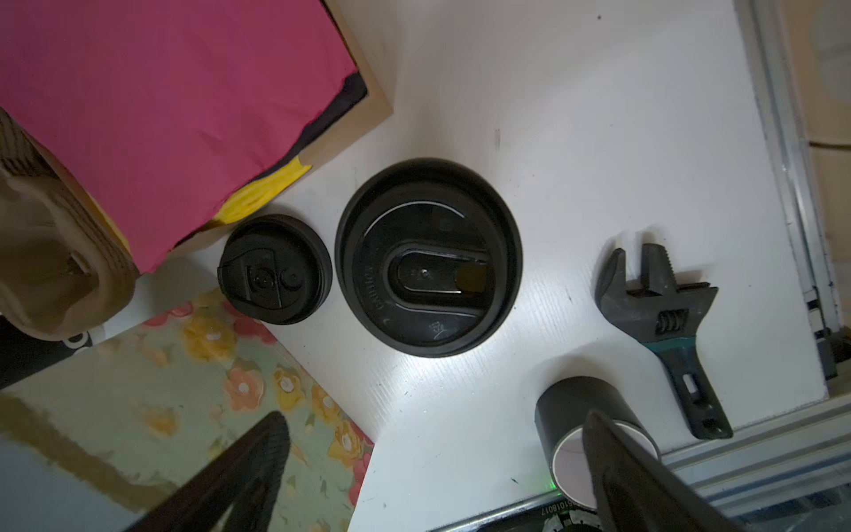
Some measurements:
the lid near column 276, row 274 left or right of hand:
left
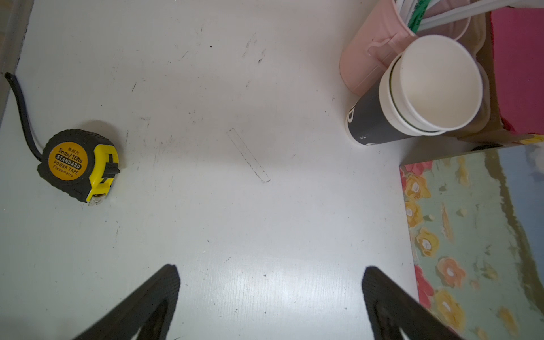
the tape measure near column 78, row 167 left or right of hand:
left
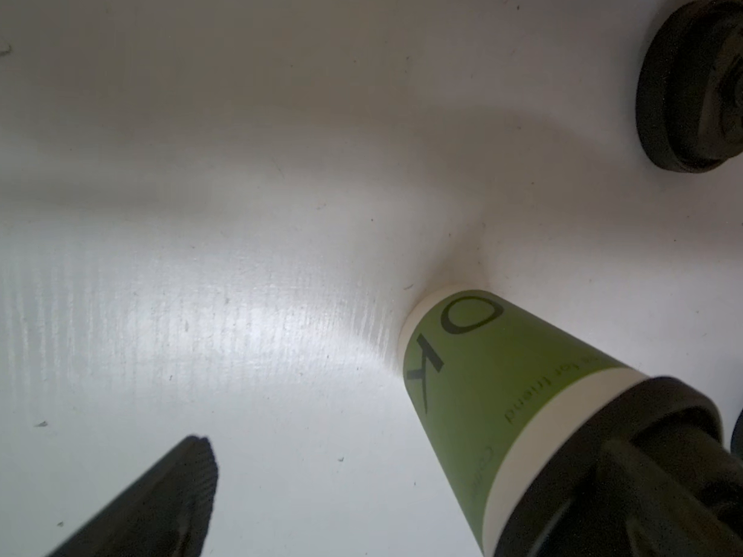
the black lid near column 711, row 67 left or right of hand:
right
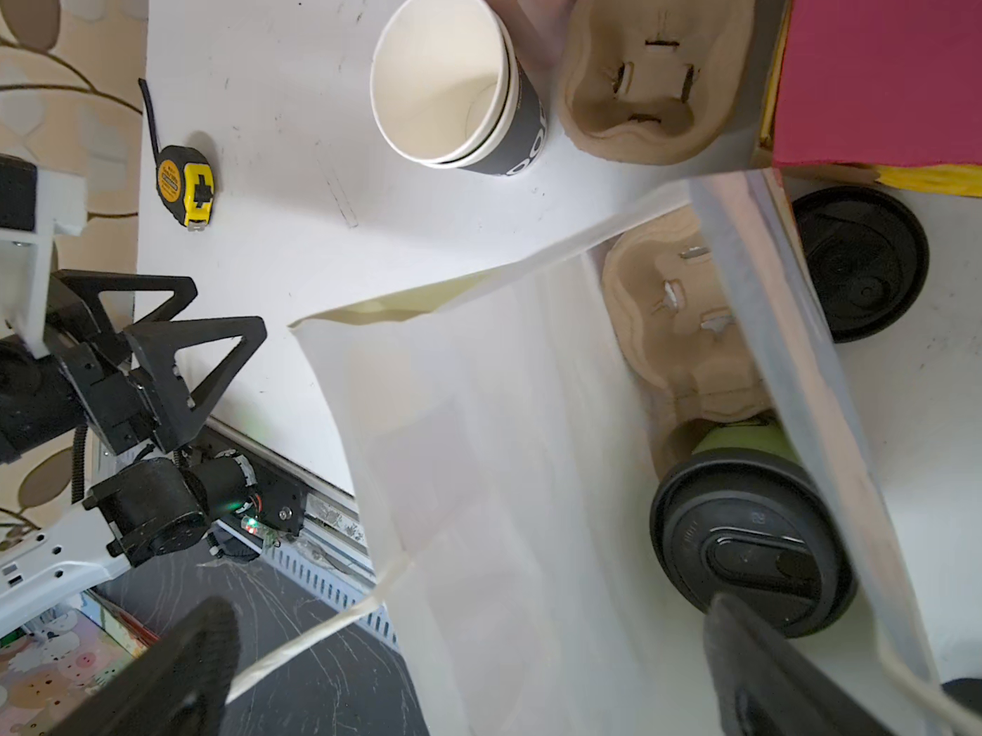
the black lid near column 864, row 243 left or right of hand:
right
